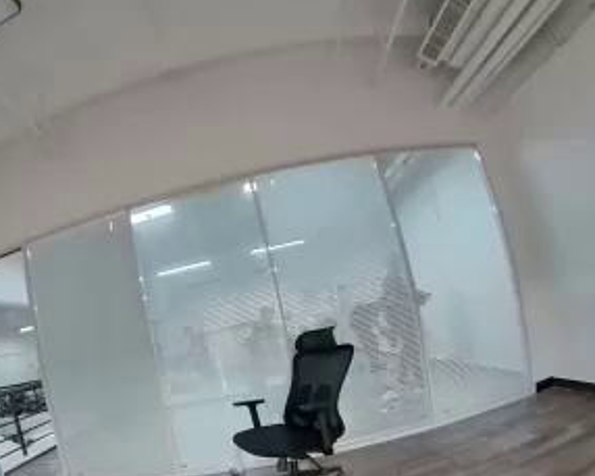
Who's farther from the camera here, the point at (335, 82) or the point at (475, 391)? point at (335, 82)
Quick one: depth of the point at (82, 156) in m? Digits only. 2.43
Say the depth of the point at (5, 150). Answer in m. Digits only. 2.35
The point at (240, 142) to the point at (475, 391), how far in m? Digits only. 2.86
